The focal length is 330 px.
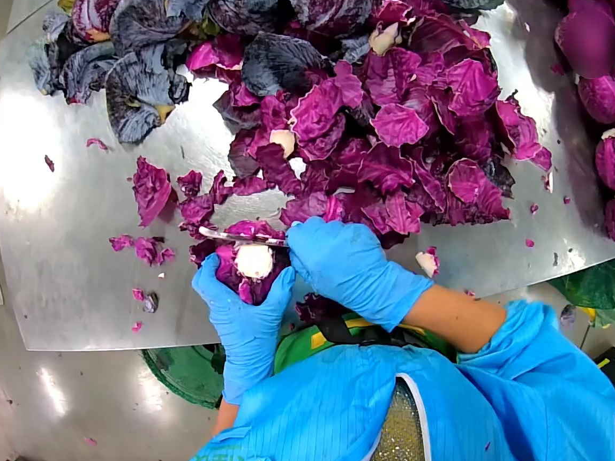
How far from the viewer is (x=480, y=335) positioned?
29.4 cm

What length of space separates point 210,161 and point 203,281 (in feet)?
0.574

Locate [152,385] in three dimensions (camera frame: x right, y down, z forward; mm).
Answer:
(-734, 735, 1316)

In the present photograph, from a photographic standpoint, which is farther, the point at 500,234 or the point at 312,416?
the point at 500,234

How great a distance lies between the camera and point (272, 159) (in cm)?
41.2

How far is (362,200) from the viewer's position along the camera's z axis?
1.321 feet

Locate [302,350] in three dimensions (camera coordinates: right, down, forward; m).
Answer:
(-0.005, 0.149, 0.390)

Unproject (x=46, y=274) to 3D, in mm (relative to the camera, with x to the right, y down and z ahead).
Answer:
(-466, 71, 448)

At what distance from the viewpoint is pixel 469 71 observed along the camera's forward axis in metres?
0.364

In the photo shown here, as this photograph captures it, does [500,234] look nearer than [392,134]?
No

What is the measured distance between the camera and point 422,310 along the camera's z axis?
301 millimetres

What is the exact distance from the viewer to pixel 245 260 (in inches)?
12.96

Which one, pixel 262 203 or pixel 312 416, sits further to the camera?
pixel 262 203

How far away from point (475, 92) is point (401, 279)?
0.264 meters

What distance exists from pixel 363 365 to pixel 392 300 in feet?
0.253

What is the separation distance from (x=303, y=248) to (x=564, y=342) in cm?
27.5

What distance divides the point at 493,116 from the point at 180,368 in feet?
4.682

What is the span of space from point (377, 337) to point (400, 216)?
15.0 cm

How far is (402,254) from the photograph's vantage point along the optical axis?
43.0 cm

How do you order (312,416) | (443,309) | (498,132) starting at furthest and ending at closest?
(498,132), (443,309), (312,416)

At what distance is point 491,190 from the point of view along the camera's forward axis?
0.391 m

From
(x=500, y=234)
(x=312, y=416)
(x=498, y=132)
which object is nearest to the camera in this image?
(x=312, y=416)

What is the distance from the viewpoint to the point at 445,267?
433mm
